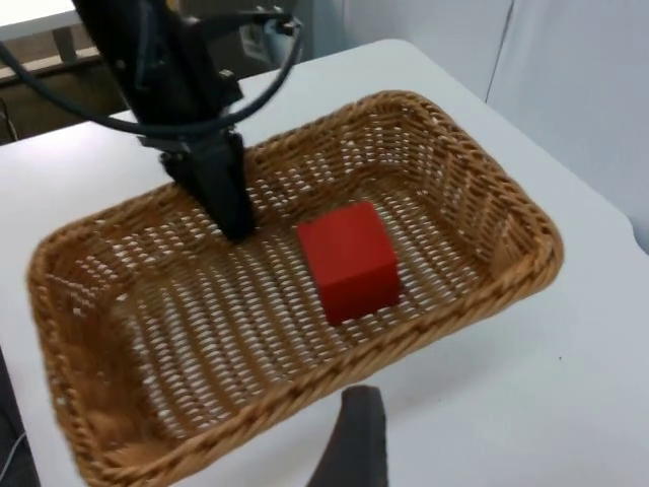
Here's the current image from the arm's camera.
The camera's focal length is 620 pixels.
Q: Can you tell how far the surface at column 482, row 62 is from the camera, in cm?
A: 88.9 centimetres.
Q: Is the camera closer to the surface at column 516, row 423 than to the surface at column 264, row 418?
A: Nope.
Q: Please compute the straight-line distance between the surface at column 644, row 192 and the surface at column 128, row 194. I need it in cm.
A: 61.1 centimetres.
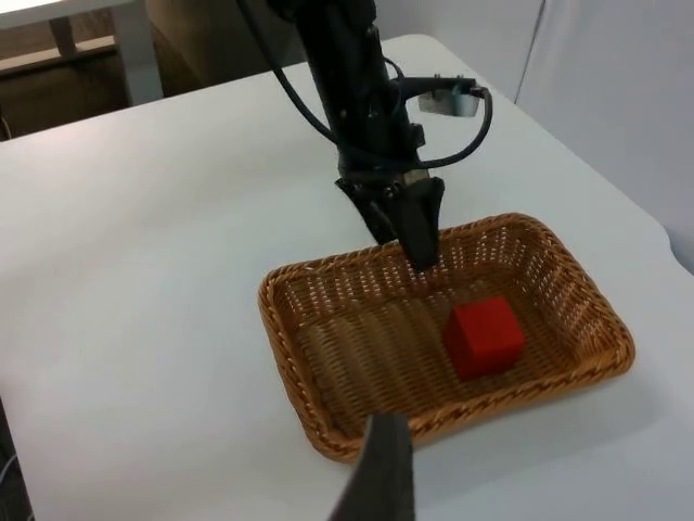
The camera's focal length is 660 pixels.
Q: Can you tell how far the surface at column 643, row 160 is from the camera, in cm?
A: 75.9 centimetres.
Q: Is the camera closer to the surface at column 249, row 201 than to the surface at column 415, row 91?
A: Nope.
Q: Please compute the straight-line distance between the surface at column 249, row 201 and the surface at column 415, row 91. I need it in cm.
A: 27.2 centimetres.
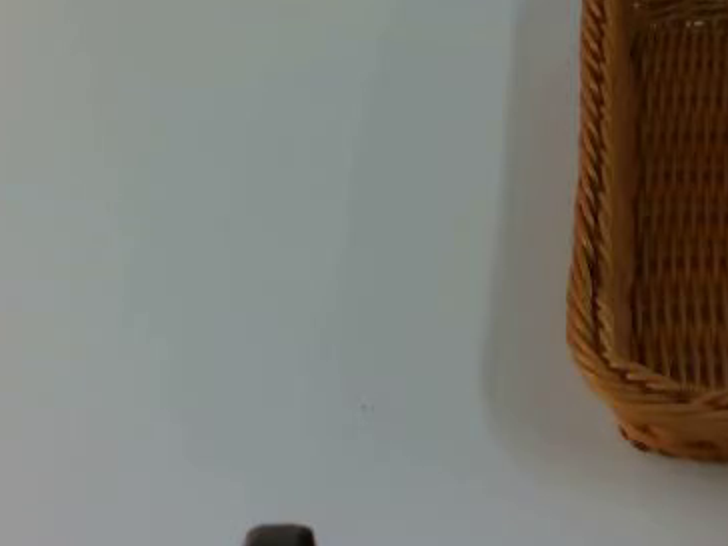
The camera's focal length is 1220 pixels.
Q: Can you tell how far the surface at column 413, row 103 is from the camera, in cm?
A: 58.7 centimetres.
Q: Is the camera closer to the surface at column 295, row 97 than to the surface at column 609, row 473?
A: Nope.
Q: Please compute the straight-line distance between the surface at column 295, row 97 and the surface at column 413, row 103. I need it in cm.
A: 5.7 centimetres.
